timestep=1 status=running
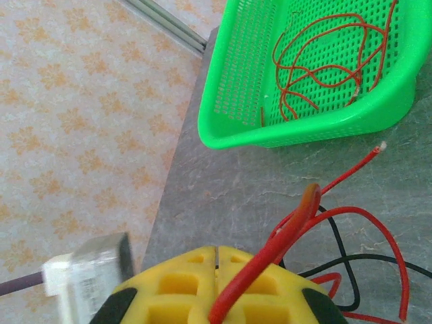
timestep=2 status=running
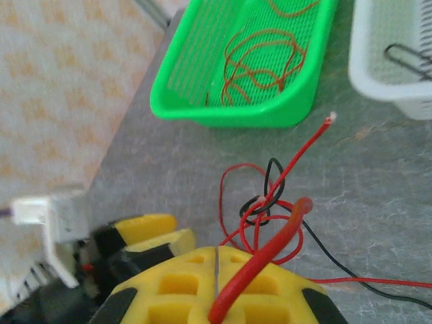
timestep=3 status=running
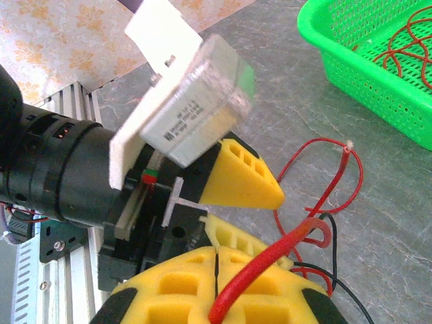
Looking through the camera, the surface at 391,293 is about 23 cm away.
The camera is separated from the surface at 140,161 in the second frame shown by 54 cm.
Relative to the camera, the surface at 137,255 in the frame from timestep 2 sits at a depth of 20 cm.
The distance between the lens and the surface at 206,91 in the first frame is 38 cm.
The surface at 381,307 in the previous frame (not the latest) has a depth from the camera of 23 cm.
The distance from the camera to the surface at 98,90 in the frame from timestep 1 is 60 cm.
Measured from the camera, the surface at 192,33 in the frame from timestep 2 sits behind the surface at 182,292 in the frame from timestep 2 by 39 cm.
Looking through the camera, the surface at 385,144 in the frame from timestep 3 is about 30 cm away.
